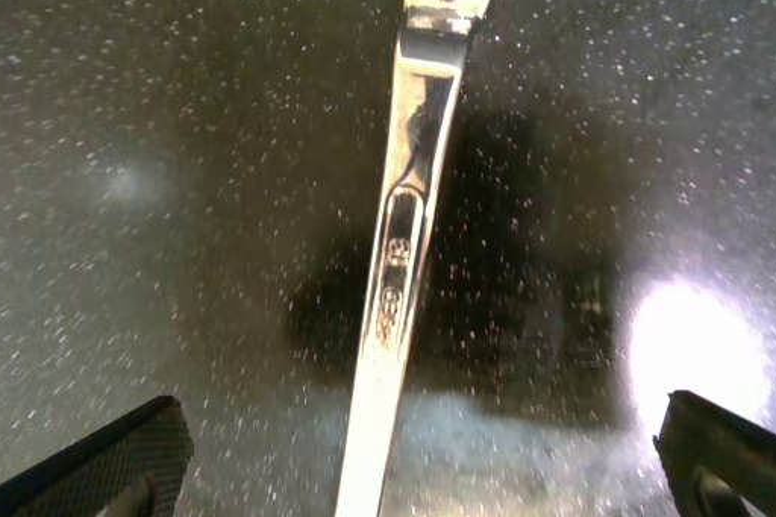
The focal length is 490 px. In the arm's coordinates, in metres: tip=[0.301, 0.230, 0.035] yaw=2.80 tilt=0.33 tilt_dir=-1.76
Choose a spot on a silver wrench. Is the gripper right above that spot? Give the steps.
Silver wrench: at (446, 2)
Where the gripper would land: (423, 377)
Gap right in the image ≈ 0.005 m
Gap up in the image ≈ 0.085 m
Image right, in the arm's axes = (cos(yaw), sin(yaw)) = (cos(2.80), sin(2.80)) = (-0.942, 0.335)
Image up, in the arm's axes = (-sin(yaw), cos(yaw)) = (-0.335, -0.942)
Move = gap right * image right + gap up * image up = 0.005 * (-0.942, 0.335) + 0.085 * (-0.335, -0.942) = (-0.033, -0.078) m
Goal = tip + move = (0.301, 0.230) + (-0.033, -0.078) = (0.268, 0.152) m
Distance to move = sqrt((-0.033)^2 + (-0.078)^2) = 0.085 m
Lined up (within 0.02 m)? 0.085 >= 0.02, so no
